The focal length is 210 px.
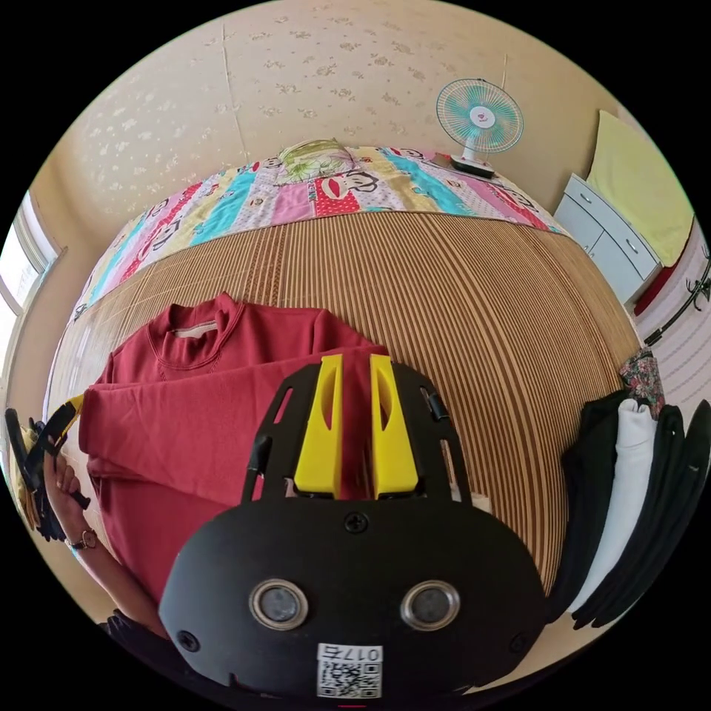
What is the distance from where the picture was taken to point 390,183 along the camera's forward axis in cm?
52.7

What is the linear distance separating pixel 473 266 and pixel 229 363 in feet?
1.564

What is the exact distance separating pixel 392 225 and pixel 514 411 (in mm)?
449

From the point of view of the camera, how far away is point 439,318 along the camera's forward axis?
305 millimetres

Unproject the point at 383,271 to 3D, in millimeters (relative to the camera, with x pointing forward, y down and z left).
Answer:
(351, -162, -52)

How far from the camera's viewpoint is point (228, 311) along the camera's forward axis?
293 millimetres

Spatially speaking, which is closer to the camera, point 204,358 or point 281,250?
point 204,358

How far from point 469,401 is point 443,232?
0.397 metres

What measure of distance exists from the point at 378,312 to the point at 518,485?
12.95 inches

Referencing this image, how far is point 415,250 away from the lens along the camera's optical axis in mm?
377

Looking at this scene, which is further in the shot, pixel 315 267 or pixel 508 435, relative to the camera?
pixel 315 267

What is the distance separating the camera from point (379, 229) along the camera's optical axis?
410 millimetres

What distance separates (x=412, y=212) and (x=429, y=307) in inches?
13.26

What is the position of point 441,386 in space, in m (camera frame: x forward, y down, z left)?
(0.260, 0.033, -0.117)

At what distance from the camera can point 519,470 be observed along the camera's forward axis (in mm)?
208

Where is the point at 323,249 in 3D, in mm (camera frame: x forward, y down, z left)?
(385, -228, 63)

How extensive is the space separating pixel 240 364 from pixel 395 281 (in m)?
0.280

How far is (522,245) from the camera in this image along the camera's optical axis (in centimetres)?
40.4

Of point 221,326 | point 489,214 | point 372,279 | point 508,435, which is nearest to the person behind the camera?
point 508,435

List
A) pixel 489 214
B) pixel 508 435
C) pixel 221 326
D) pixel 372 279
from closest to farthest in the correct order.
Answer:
pixel 508 435 < pixel 221 326 < pixel 372 279 < pixel 489 214

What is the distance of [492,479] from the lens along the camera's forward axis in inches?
8.08

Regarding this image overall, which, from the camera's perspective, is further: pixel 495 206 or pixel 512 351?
pixel 495 206

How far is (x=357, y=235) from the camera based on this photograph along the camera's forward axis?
0.403 meters
